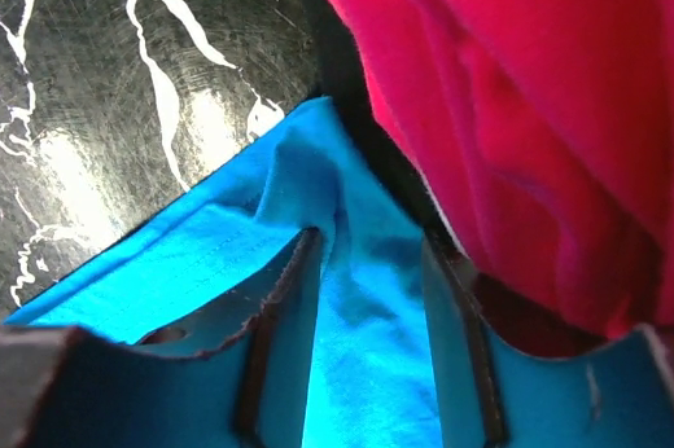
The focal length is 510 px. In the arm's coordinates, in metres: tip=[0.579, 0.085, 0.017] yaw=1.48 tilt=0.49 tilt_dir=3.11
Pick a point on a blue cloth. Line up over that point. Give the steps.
Blue cloth: pixel (301, 176)
Where the gripper would land: (368, 241)
Gap right in the image ≈ -0.018 m
Gap up in the image ≈ 0.021 m
Image right, in the arm's axes = (cos(yaw), sin(yaw)) = (cos(1.48), sin(1.48)) = (0.091, 0.996)
Image up, in the arm's axes = (-sin(yaw), cos(yaw)) = (-0.996, 0.091)
Move = gap right * image right + gap up * image up = -0.018 * (0.091, 0.996) + 0.021 * (-0.996, 0.091) = (-0.023, -0.016) m
New position = tip + move = (0.579, 0.085) + (-0.023, -0.016) = (0.556, 0.069) m
Distance to move = sqrt((-0.023)^2 + (-0.016)^2) = 0.028 m
Lined up already (within 0.02 m)? 0.028 >= 0.02, so no
